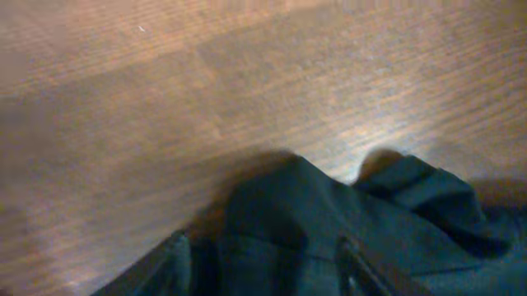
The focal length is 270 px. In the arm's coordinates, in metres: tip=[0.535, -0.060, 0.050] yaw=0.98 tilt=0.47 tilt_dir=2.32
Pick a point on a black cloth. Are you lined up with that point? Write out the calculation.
Black cloth: pixel (288, 213)
Going straight down, the gripper lands at: (252, 213)
Offset right in the image ≈ 0.018 m
Offset up in the image ≈ 0.000 m
Image right, in the arm's axes = (cos(yaw), sin(yaw)) = (cos(0.98), sin(0.98)) = (0.557, 0.830)
Image up, in the arm's axes = (-sin(yaw), cos(yaw)) = (-0.830, 0.557)
Move = offset right · image right + offset up · image up = 0.018 · (0.557, 0.830) + 0.000 · (-0.830, 0.557) = (0.010, 0.015) m
Target = tip + move = (0.535, -0.060) + (0.010, 0.015) = (0.545, -0.045) m
Length of the move = √(0.010² + 0.015²) = 0.018 m
Lined up (within 0.02 m)? 0.018 < 0.02, so yes
